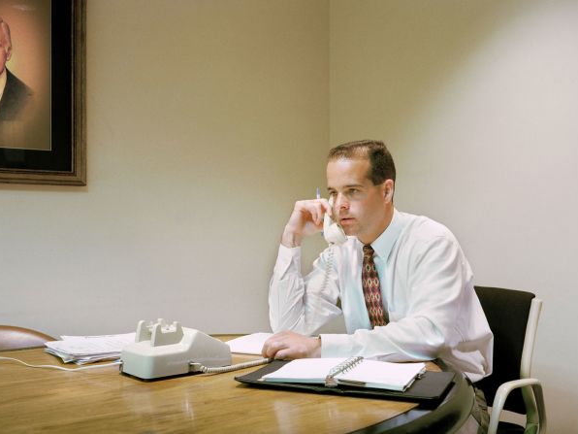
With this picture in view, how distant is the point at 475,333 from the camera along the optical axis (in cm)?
176

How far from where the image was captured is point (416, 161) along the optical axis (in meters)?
3.00

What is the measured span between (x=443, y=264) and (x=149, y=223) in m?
1.48

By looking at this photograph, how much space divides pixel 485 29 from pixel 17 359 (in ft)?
7.56

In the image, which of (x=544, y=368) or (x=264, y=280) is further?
(x=264, y=280)

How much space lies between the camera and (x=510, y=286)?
258cm

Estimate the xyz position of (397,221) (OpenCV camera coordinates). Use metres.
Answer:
(0.36, 0.02, 1.97)

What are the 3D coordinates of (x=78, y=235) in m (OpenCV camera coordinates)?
(-0.89, 0.08, 2.48)

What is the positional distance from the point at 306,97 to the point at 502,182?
4.14 ft

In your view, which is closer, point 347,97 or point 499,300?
point 499,300

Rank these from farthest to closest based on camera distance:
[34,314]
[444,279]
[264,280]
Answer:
1. [264,280]
2. [34,314]
3. [444,279]

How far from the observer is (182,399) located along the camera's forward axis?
1128 millimetres

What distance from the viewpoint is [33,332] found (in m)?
2.01

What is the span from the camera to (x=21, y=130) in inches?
91.9

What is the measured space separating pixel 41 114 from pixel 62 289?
724mm

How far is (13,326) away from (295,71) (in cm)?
200

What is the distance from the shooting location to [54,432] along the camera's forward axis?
93 cm

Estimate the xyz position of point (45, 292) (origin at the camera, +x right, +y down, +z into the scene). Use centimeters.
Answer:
(-99, 31, 239)

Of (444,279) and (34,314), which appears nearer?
(444,279)

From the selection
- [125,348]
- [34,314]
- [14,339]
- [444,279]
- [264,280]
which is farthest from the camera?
[264,280]

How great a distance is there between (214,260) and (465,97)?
4.73ft

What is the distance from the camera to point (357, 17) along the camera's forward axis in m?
3.33

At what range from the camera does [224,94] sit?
2986 mm
